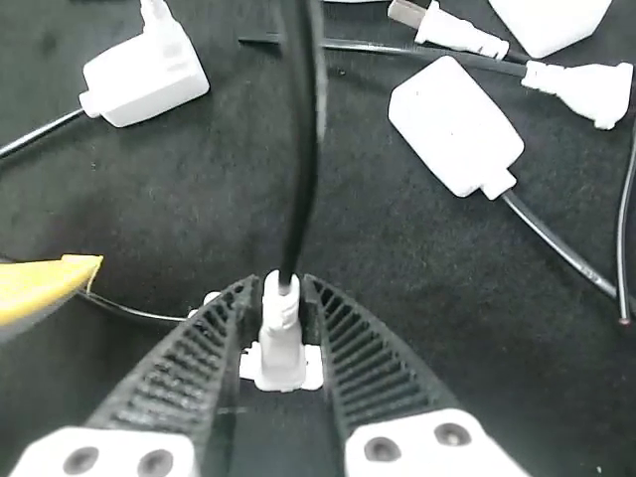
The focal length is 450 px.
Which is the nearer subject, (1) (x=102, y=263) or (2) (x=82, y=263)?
(2) (x=82, y=263)

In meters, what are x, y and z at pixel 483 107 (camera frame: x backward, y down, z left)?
(-0.175, -0.048, -0.066)

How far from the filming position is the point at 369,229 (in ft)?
0.619

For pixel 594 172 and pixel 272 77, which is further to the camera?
pixel 272 77

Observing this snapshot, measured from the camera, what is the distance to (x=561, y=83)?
0.598 feet

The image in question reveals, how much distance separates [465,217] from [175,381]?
0.133 m

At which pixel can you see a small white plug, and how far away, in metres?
(280, 348), 0.127 metres

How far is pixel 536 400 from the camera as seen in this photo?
162mm

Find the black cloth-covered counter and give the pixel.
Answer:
(120, 199)

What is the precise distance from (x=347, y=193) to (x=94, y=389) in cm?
13.5

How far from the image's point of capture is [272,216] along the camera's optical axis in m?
0.198

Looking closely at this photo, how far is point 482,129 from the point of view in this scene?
0.570 ft

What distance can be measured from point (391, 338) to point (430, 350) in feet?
0.254

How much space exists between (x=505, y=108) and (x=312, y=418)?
14.9 cm

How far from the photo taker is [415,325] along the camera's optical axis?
17.5 cm

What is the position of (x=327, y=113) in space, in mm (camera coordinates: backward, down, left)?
(-206, -54, -7)

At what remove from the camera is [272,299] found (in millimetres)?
124

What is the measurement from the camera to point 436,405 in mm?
84

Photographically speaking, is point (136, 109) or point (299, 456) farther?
point (136, 109)
